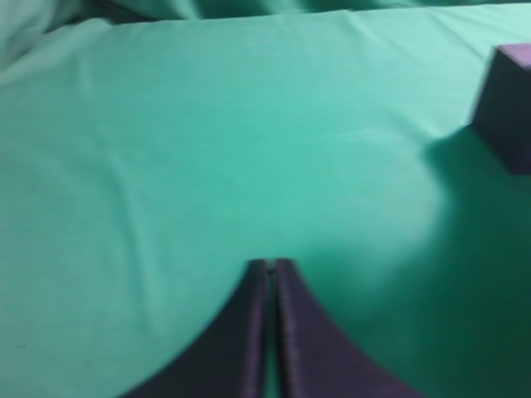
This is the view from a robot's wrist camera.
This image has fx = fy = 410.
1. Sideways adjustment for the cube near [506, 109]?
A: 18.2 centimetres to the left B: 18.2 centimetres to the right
B: 18.2 centimetres to the right
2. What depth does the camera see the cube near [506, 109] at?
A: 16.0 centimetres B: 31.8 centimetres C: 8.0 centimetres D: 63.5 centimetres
B: 31.8 centimetres
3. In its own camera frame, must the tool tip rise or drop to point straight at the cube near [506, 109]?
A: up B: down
A: up
